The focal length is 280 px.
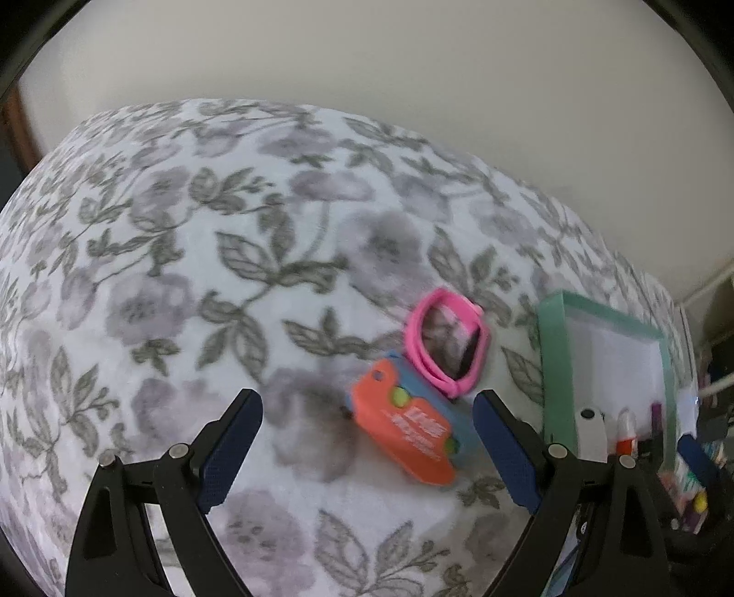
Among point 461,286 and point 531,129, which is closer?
point 461,286

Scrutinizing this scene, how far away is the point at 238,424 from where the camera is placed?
0.287ft

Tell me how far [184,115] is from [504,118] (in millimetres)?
401

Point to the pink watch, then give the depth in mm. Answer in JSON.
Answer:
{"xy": [445, 342], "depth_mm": 171}

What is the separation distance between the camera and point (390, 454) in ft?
0.407

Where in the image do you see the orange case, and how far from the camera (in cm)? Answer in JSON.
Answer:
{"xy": [406, 436], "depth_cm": 12.4}

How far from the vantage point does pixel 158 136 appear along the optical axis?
0.219 meters

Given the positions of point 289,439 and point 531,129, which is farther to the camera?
point 531,129

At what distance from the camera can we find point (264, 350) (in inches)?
5.92

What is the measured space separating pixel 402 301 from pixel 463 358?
0.052 m

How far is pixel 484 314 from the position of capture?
186 millimetres

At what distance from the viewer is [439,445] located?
125mm

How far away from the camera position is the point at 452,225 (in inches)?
8.53

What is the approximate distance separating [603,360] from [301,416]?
25.9cm

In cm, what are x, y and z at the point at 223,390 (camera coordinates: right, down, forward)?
(-7.7, 4.0, 13.6)

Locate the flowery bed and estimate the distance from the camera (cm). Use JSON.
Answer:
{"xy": [184, 275], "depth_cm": 15.8}

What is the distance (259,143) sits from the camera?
0.740 ft

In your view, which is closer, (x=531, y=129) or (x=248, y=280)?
(x=248, y=280)

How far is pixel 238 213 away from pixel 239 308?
7.9 cm

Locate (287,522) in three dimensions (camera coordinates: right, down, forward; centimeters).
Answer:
(-4.1, 10.7, 11.4)
